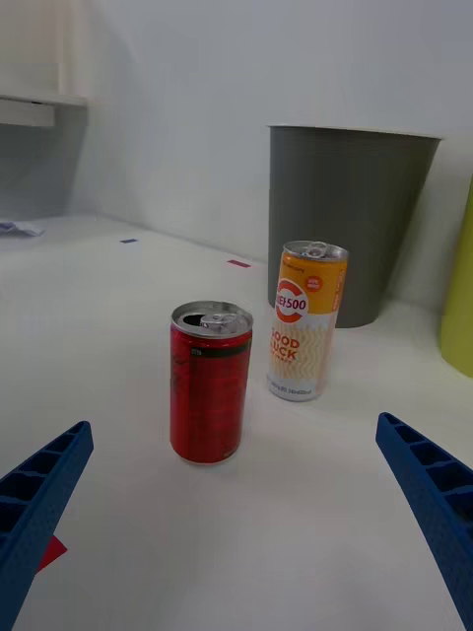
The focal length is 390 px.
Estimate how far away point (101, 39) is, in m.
0.821
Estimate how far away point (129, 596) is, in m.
0.192
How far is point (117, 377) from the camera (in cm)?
36.1
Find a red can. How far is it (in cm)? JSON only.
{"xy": [209, 382], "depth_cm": 23.6}
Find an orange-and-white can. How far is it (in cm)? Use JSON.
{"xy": [306, 319], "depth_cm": 30.8}
